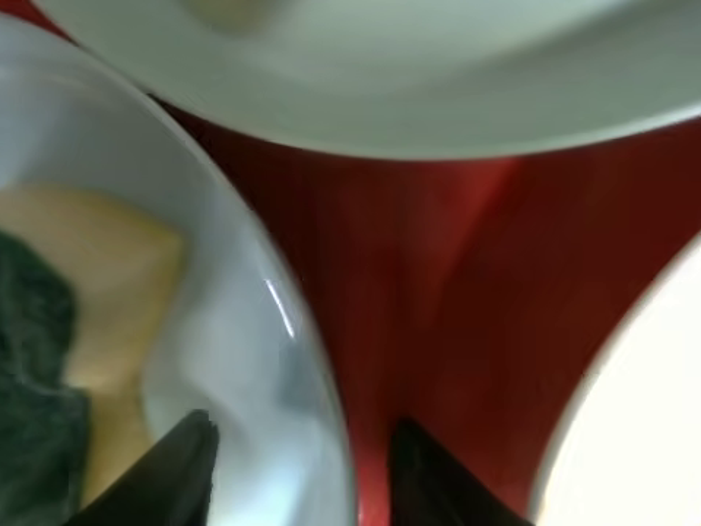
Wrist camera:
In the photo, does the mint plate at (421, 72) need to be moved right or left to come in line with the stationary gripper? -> left
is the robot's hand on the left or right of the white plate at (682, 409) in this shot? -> left
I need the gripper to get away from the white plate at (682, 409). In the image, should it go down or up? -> down
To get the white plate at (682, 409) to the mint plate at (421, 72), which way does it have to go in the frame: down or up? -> up
